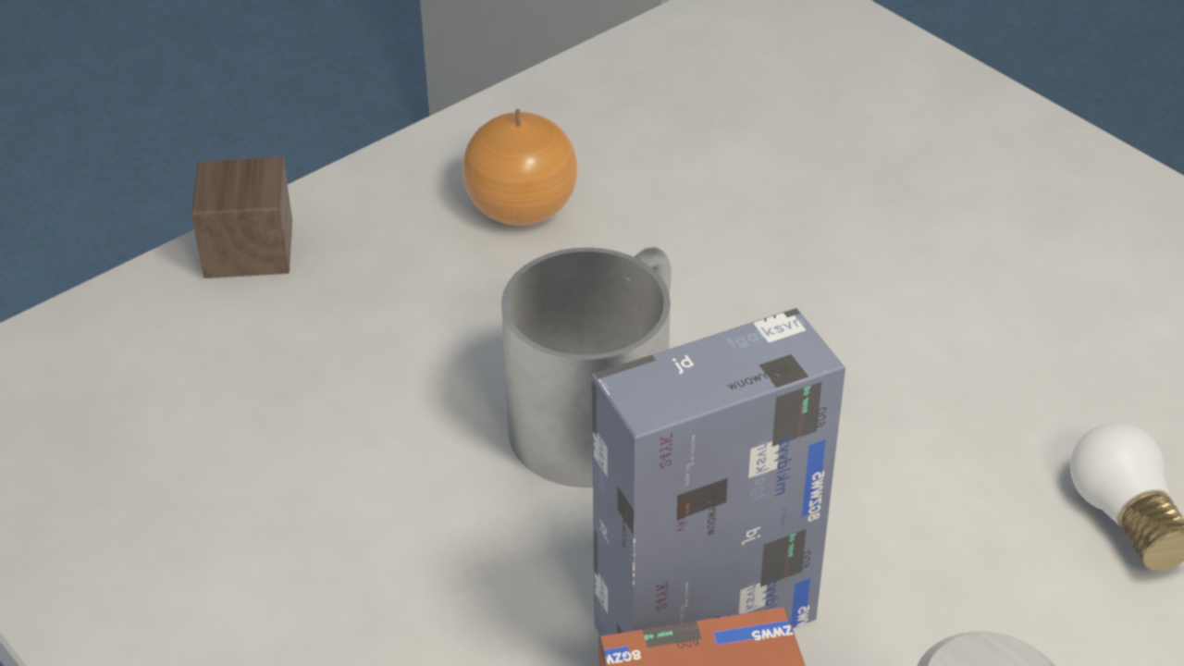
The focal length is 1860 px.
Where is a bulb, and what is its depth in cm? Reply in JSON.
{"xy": [1130, 489], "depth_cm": 83.1}
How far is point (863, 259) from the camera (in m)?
1.000
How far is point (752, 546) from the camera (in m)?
0.763
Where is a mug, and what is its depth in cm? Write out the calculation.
Position in the image: (581, 322)
Endpoints: (586, 247), (586, 487)
Apparent size = 487 − 247 = 240 px
Actual size ≈ 11.3 cm
Distance = focal length × actual size / apparent size = 1860 × 11.3 / 240 = 87.6 cm
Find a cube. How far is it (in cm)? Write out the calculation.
Position in the image: (242, 217)
Endpoints: (238, 159), (245, 276)
Apparent size = √((245 − 238)² + (276 − 159)²) = 117 px
Actual size ≈ 6.2 cm
Distance = focal length × actual size / apparent size = 1860 × 6.2 / 117 = 98.6 cm
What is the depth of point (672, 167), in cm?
106.0
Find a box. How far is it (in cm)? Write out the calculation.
Position in the image: (714, 476)
Endpoints: (593, 473), (833, 470)
Apparent size = √((833 − 593)² + (473 − 470)²) = 240 px
Actual size ≈ 9.7 cm
Distance = focal length × actual size / apparent size = 1860 × 9.7 / 240 = 75.2 cm
